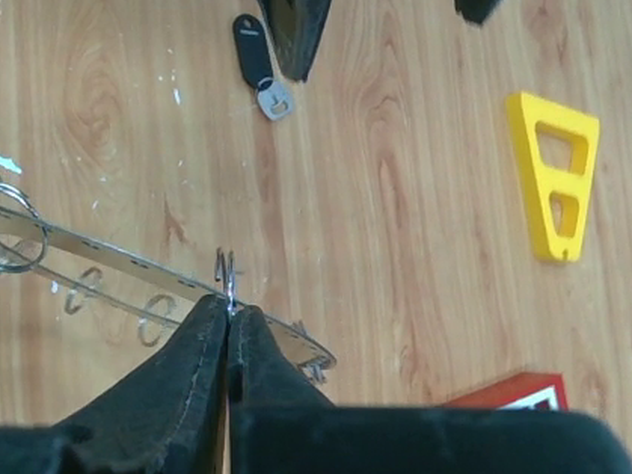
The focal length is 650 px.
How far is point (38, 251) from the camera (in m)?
0.316
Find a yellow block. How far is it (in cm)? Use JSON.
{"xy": [552, 184], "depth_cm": 49.4}
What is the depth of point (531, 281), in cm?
49.1
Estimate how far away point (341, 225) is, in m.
0.410
